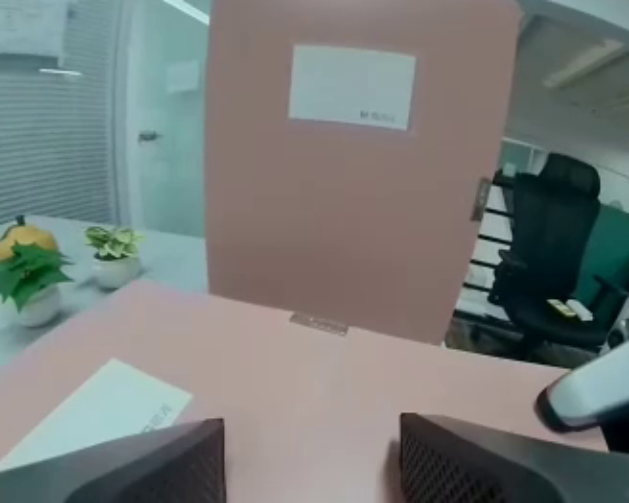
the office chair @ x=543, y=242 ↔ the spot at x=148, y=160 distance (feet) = 9.1
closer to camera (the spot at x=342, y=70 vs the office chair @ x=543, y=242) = spot at x=342, y=70
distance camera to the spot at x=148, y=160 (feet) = 7.1
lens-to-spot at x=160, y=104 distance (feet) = 6.5
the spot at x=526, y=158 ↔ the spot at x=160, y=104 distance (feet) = 18.7
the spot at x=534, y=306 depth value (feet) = 3.8
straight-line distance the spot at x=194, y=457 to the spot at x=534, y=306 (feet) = 5.1
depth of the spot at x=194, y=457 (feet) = 0.2
